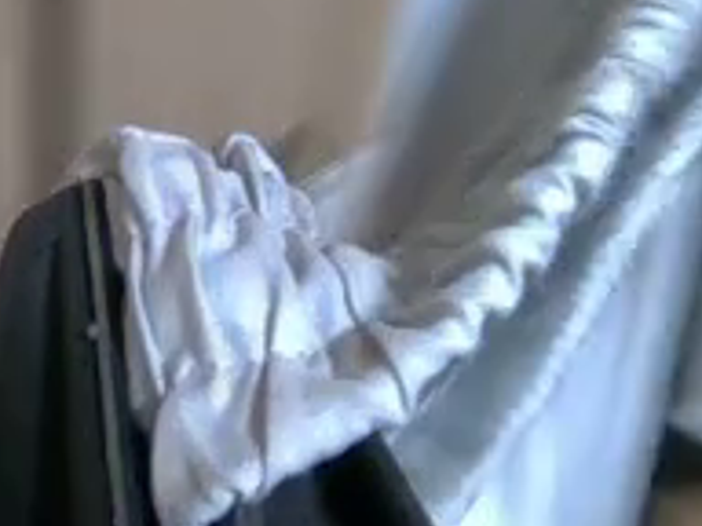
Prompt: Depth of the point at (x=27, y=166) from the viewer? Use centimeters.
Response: 111.7 cm

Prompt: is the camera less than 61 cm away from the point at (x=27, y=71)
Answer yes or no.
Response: No

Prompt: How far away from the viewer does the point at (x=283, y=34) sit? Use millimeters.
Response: 1375 mm

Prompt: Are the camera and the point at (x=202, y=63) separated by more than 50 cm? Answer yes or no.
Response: Yes

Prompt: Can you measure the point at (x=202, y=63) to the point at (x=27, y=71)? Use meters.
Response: 0.254 m

